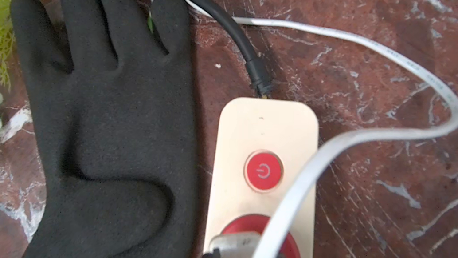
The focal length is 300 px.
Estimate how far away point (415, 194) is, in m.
0.148
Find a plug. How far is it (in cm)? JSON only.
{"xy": [233, 249], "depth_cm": 8.7}
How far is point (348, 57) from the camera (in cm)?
16.9
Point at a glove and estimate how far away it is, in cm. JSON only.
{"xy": [110, 127], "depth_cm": 16.7}
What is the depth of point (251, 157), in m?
0.135
